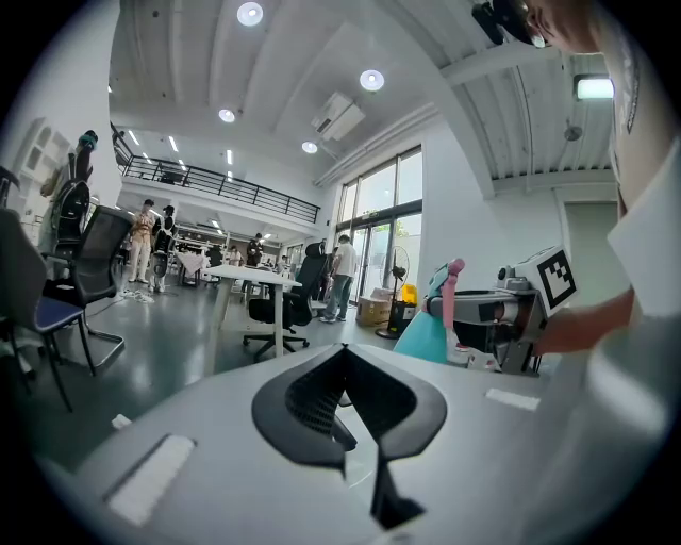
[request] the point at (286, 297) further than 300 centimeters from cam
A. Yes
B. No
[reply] B
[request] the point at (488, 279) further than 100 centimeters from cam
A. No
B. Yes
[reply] B
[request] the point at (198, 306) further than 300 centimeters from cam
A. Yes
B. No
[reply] B
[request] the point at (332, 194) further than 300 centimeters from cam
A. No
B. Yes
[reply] B
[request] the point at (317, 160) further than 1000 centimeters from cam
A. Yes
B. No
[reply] B
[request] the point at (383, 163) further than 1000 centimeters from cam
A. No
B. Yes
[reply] A
